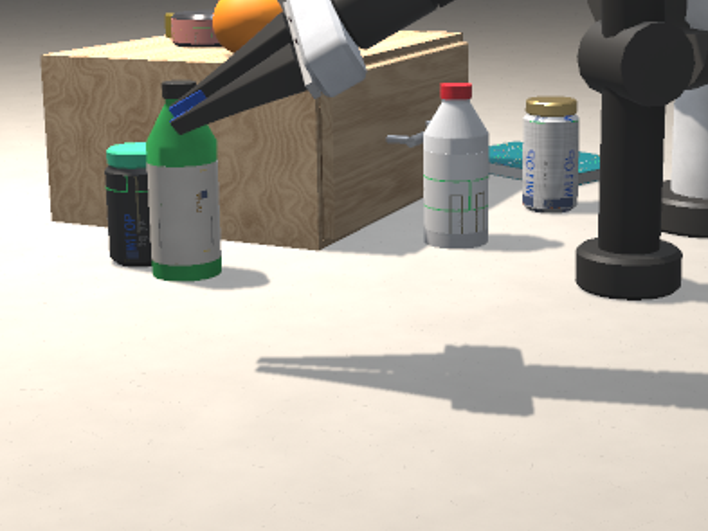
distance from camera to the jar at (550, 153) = 1.36 m.
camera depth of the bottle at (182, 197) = 1.13 m.
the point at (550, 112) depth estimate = 1.35 m.
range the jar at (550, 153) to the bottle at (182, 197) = 0.43 m.
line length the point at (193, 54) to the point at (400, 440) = 0.64 m.
